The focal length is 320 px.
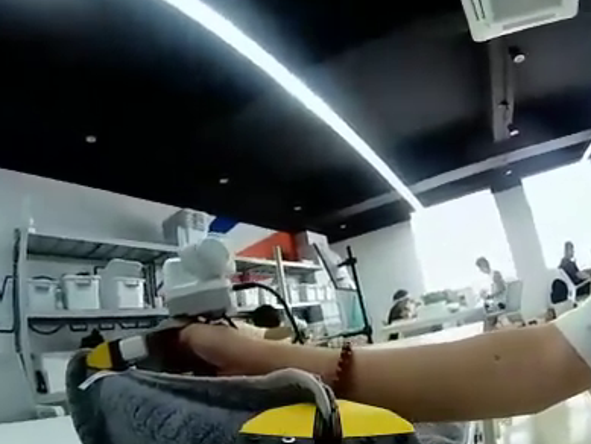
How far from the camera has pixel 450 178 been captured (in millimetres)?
4883

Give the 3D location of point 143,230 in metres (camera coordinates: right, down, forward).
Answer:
(-1.689, 0.055, 3.283)

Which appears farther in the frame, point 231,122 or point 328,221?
point 328,221

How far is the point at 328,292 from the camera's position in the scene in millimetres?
5049

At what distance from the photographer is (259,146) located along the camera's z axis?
11.124 feet

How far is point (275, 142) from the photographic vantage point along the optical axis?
3400 mm

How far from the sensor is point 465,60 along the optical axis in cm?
252.0

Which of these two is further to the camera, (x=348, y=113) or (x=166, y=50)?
(x=348, y=113)

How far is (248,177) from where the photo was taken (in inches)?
153.03

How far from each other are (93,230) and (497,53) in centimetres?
431.2

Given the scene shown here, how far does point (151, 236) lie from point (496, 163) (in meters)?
5.130

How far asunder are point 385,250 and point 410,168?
2031 mm

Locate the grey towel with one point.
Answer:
(186, 420)

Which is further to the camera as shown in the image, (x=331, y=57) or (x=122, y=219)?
(x=122, y=219)

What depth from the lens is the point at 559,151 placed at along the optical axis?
13.599ft

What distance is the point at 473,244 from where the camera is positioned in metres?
5.297

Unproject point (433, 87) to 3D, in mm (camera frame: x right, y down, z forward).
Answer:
(1413, -1463, 2956)

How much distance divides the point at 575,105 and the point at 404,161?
2887mm
